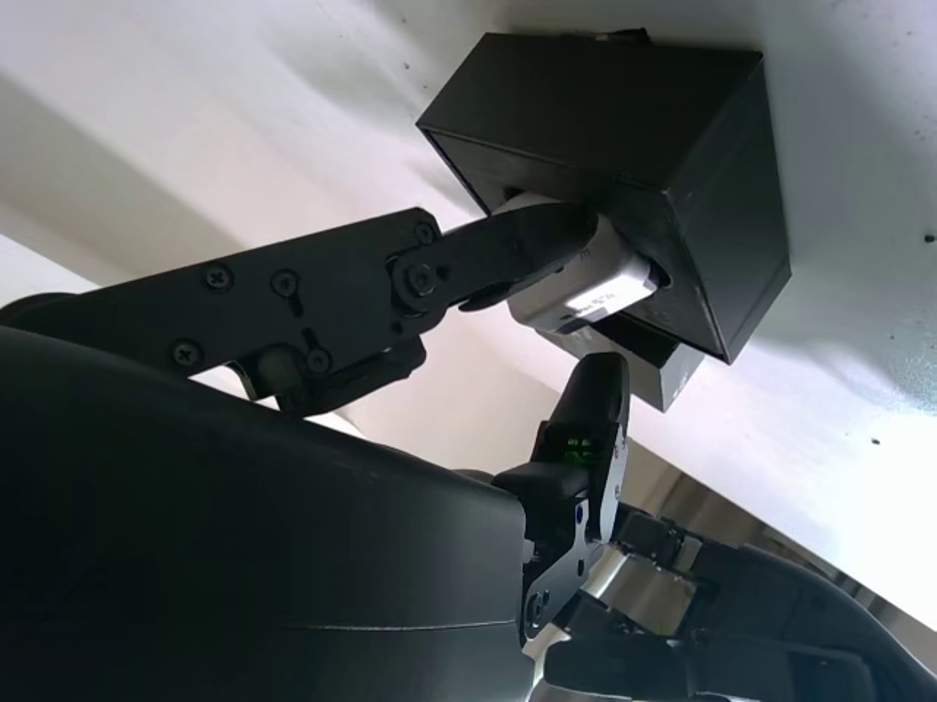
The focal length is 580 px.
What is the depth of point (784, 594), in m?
0.27
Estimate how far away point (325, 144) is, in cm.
49.0
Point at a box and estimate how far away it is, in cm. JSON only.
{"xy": [688, 161], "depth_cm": 12.1}
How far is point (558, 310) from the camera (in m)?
0.16
